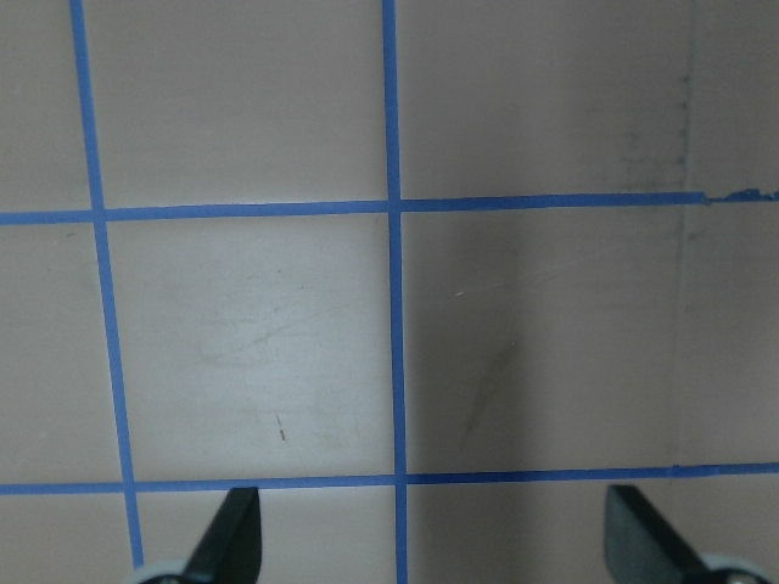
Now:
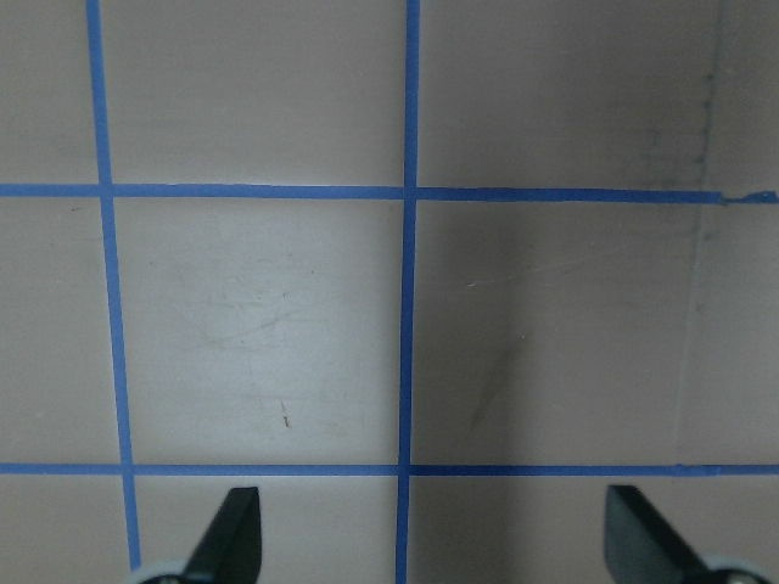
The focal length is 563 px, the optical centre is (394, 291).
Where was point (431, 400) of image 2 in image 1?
[425, 409]
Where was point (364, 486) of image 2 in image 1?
[362, 496]
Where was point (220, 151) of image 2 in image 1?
[208, 173]
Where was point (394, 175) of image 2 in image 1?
[379, 189]
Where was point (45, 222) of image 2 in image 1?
[42, 248]
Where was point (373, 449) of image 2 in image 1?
[369, 459]
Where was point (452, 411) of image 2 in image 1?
[446, 420]
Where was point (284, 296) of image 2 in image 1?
[275, 311]
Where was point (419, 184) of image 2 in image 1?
[403, 196]
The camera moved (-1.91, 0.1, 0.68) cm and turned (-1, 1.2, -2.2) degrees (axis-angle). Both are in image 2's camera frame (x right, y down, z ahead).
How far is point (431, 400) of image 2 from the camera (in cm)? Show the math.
Same point in image 1: (425, 409)
Lens distortion: small
Corrected for the turn = (425, 409) rotated by (1, -1.2, 2.2) degrees = (409, 400)
Parallax in x = 409 - 431 = -22 px
Pixels from centre = 409 - 394 = 15 px
Depth = (focal length * move right - pixels from centre * move ahead) / parallax = (563 * (-1.91) - 15 * 0.68) / (-22) = (-1075.33 - 10.2) / (-22) = -1085.53 / (-22) = 49.3 cm
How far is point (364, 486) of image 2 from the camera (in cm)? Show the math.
Same point in image 1: (362, 496)
Lens distortion: small
Corrected for the turn = (362, 496) rotated by (1, -1.2, 2.2) degrees = (343, 484)
Parallax in x = 343 - 364 = -21 px
Pixels from centre = 343 - 394 = -51 px
Depth = (focal length * move right - pixels from centre * move ahead) / parallax = (563 * (-1.91) - (-51) * 0.68) / (-21) = (-1075.33 - (-34.68)) / (-21) = -1040.65 / (-21) = 49.6 cm
